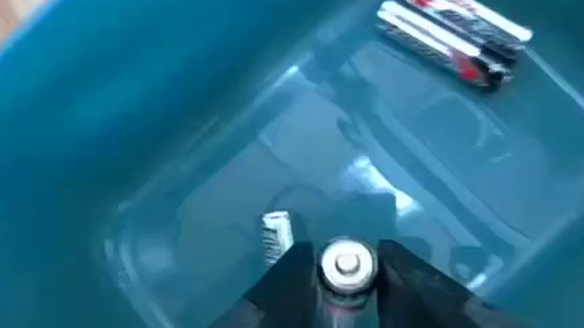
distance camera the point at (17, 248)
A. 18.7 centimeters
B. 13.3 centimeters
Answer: B
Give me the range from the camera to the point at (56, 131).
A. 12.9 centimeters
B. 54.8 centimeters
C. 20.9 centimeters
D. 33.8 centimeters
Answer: A
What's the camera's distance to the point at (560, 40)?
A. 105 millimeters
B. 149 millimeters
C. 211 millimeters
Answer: B
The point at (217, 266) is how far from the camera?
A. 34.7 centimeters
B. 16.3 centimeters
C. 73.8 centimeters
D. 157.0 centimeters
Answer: B
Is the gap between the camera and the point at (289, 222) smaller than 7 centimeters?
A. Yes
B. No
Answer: B
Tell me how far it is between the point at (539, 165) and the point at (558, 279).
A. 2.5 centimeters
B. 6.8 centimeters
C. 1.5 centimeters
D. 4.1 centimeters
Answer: D
